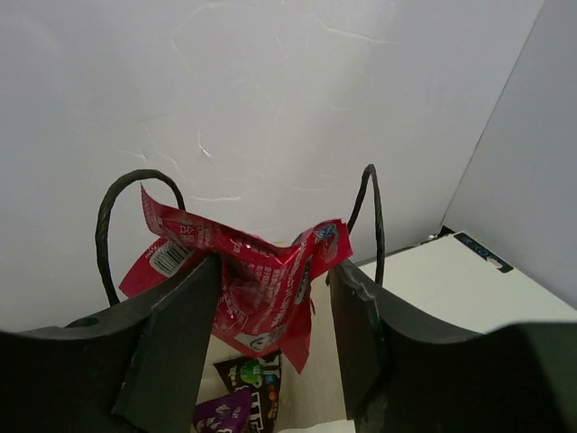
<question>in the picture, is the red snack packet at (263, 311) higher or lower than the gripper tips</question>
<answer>lower</answer>
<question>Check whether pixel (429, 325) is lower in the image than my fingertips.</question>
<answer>yes</answer>
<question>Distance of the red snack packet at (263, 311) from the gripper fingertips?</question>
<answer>roughly 21mm</answer>
